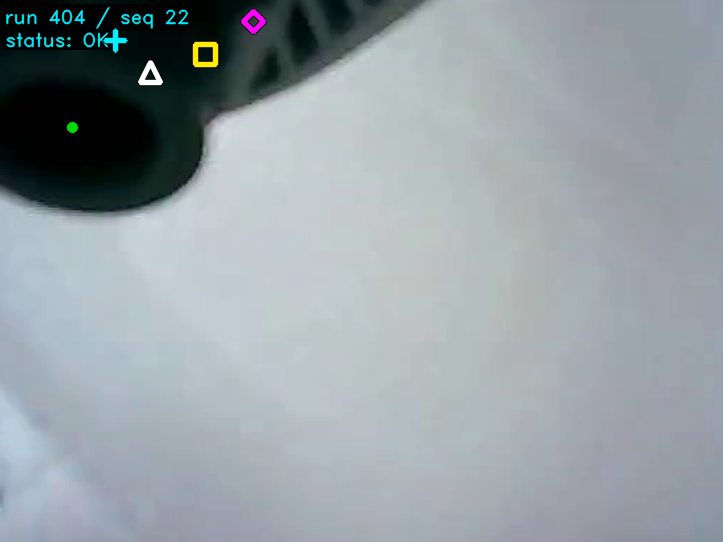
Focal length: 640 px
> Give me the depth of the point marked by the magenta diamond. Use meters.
About 0.186 m.
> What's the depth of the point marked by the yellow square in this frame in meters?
About 0.181 m.
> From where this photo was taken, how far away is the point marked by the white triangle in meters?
About 0.176 m.
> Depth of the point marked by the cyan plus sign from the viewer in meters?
About 0.175 m.
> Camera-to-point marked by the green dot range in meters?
About 0.186 m.
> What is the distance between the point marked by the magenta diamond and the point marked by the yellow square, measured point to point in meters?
About 0.017 m.
